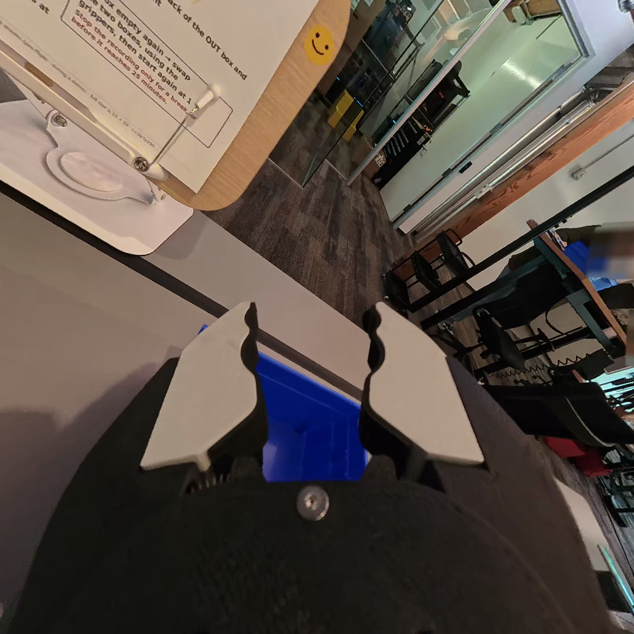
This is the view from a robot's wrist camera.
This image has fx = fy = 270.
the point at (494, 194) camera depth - 2.3 m
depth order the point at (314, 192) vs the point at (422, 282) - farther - the point at (314, 192)
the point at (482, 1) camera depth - 3.2 m
